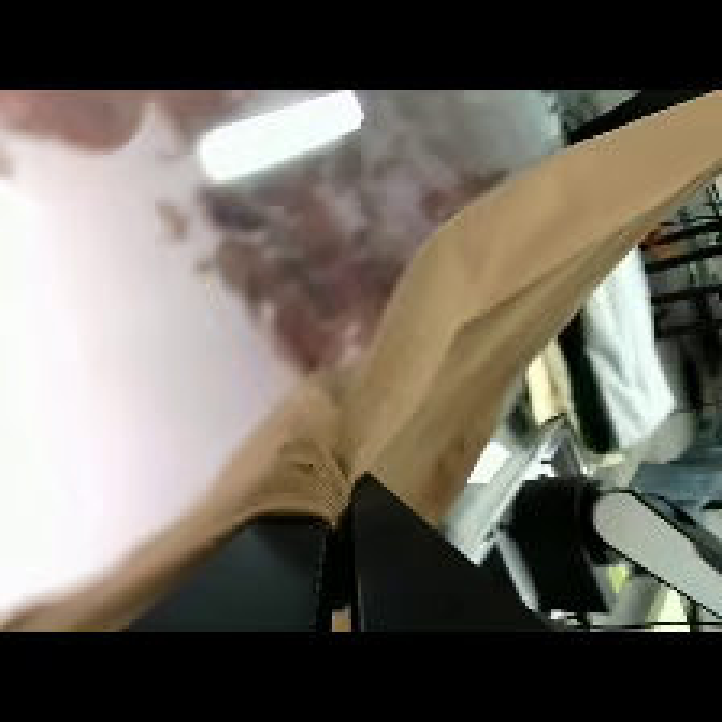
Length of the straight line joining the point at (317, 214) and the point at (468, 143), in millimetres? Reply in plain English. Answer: My estimate is 307 mm.
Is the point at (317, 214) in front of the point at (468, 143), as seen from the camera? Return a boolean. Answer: true
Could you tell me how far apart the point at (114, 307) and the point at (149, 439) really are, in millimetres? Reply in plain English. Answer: Roughly 92 mm.
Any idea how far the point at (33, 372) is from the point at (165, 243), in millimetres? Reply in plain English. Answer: 141 mm
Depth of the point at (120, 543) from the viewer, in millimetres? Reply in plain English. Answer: 491 mm, roughly.
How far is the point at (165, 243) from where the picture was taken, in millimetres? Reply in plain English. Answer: 557 mm or so.
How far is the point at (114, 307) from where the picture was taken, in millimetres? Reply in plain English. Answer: 518 mm, roughly.
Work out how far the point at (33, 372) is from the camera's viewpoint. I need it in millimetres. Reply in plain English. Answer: 471 mm or so.
